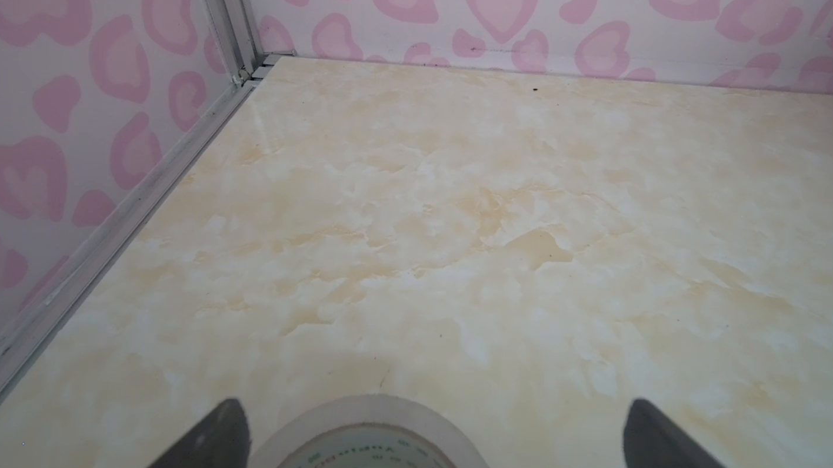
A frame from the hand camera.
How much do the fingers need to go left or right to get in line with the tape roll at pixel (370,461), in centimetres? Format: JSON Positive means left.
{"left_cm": 2.4}
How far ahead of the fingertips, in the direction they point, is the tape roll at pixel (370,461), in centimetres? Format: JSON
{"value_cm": 4.0}
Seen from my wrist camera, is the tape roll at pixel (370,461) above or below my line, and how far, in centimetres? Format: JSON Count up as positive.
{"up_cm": -7.9}
